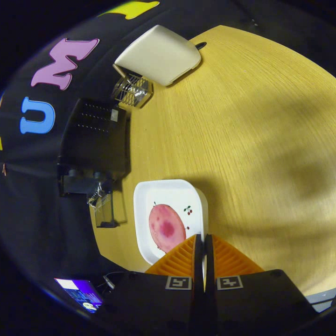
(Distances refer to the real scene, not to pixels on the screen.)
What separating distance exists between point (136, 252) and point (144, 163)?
0.848ft

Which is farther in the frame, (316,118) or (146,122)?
(146,122)

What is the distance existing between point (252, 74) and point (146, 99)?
0.979 feet

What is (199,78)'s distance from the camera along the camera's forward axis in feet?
0.808

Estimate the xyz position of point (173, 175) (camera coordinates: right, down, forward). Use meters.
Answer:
(0.009, 0.014, 0.252)

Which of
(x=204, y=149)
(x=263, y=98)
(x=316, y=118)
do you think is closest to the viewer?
(x=316, y=118)

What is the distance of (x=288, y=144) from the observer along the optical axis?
121mm

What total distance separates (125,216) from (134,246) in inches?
3.71

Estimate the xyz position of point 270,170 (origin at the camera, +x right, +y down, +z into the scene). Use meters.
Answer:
(0.106, 0.002, 0.134)

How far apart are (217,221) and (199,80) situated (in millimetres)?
282

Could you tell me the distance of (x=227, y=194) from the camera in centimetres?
17.2

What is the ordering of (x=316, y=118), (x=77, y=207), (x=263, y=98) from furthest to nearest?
1. (x=77, y=207)
2. (x=263, y=98)
3. (x=316, y=118)

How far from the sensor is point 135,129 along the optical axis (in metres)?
0.409

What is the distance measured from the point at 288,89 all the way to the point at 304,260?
0.760 feet

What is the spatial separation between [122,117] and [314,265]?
0.567 meters

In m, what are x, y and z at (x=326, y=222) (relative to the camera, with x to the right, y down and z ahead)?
(0.144, 0.060, 0.074)

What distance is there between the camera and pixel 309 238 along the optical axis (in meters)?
0.084

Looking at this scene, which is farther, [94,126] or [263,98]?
[94,126]

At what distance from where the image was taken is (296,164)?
0.365 feet

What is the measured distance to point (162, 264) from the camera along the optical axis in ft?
0.290

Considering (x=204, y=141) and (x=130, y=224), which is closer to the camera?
(x=204, y=141)

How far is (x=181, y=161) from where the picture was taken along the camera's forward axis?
9.52 inches

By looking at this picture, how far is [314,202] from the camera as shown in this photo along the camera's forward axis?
91 mm
